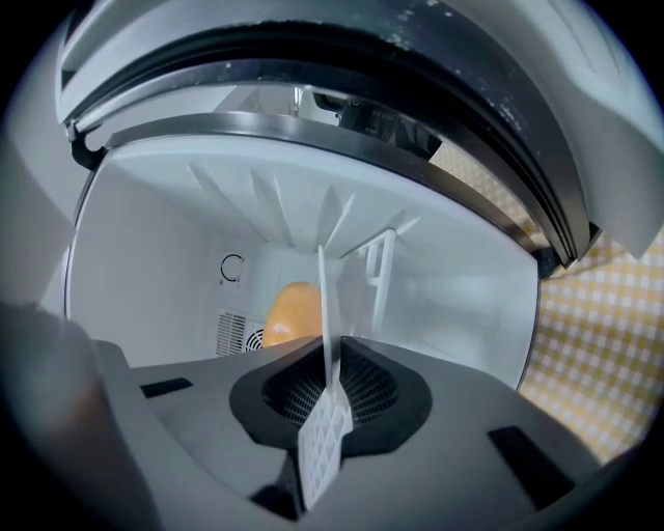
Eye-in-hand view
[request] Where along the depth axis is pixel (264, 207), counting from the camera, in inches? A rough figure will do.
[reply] The camera is 4in from pixel (264, 207).
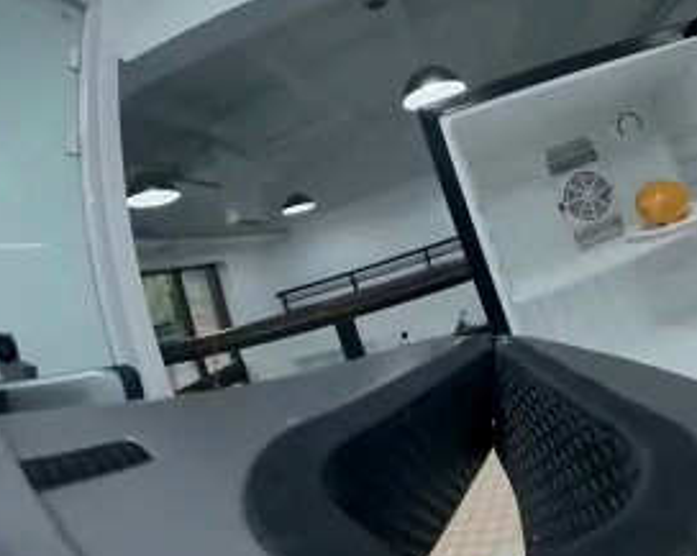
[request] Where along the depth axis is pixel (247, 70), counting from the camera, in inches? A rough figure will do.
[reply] The camera is 124in from pixel (247, 70).
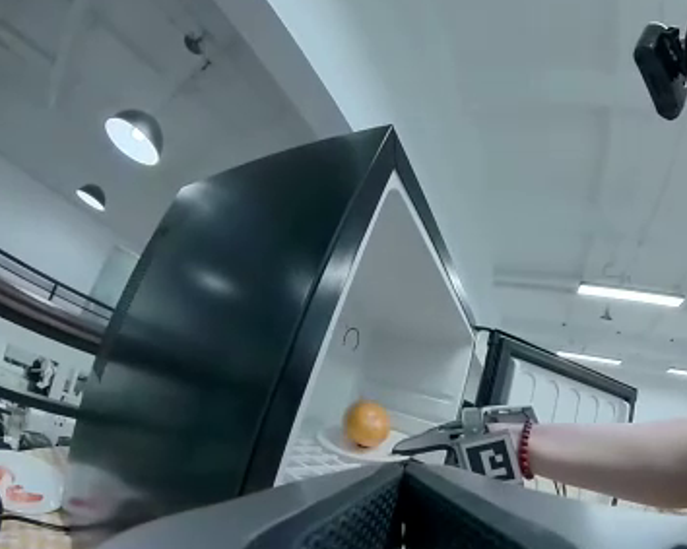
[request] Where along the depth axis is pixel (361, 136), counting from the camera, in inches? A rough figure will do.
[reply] The camera is 9in from pixel (361, 136).
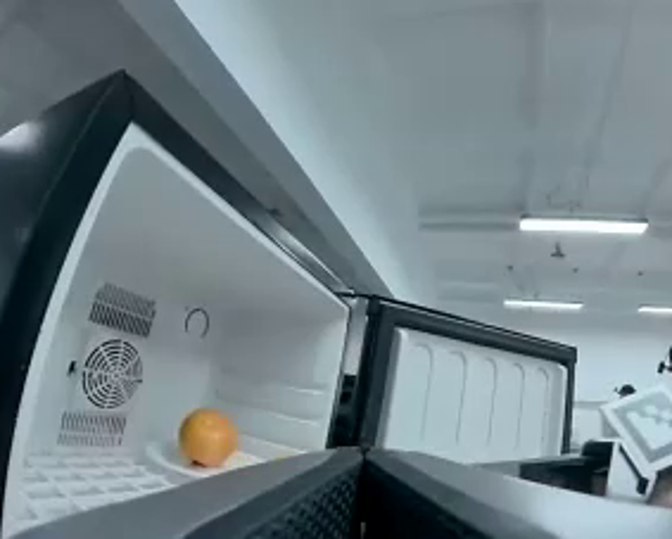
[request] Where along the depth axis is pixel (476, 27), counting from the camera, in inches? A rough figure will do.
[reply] The camera is 91in from pixel (476, 27).
